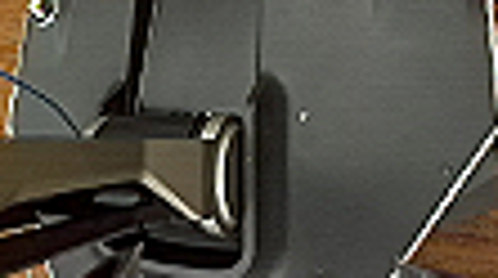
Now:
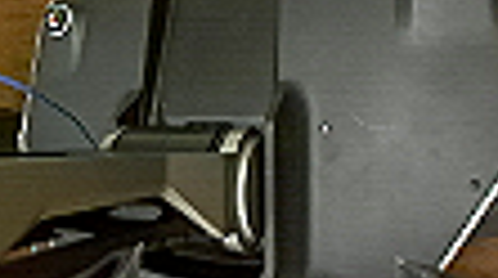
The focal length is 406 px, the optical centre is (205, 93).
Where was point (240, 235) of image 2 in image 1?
[217, 218]
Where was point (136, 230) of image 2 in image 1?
[115, 214]
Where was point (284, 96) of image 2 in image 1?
[266, 85]
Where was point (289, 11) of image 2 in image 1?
[270, 1]
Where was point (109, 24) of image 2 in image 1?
[95, 14]
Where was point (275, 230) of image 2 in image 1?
[254, 216]
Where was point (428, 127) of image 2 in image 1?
[401, 116]
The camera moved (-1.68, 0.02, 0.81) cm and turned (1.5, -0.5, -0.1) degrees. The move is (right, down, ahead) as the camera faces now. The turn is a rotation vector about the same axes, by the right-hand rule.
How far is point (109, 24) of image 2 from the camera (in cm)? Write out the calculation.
Match in image 1: (95, 14)
Lens distortion: small
With the camera's turn undone = (95, 14) rotated by (-1.5, 0.5, 0.1) degrees = (99, 25)
Parallax in x = 99 - 109 = -10 px
Pixels from centre = 99 - 205 = -106 px
Depth = (focal length * move right - pixels from centre * move ahead) / parallax = (406 * (-1.68) - (-106) * 0.81) / (-10) = (-682.08 - (-85.86)) / (-10) = -596.22 / (-10) = 59.6 cm
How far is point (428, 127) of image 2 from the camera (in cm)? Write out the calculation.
Match in image 1: (401, 116)
Lens distortion: small
With the camera's turn undone = (401, 116) rotated by (-1.5, 0.5, 0.1) degrees = (406, 127)
Parallax in x = 406 - 428 = -22 px
Pixels from centre = 406 - 205 = 201 px
Depth = (focal length * move right - pixels from centre * move ahead) / parallax = (406 * (-1.68) - 201 * 0.81) / (-22) = (-682.08 - 162.81) / (-22) = -844.89 / (-22) = 38.4 cm
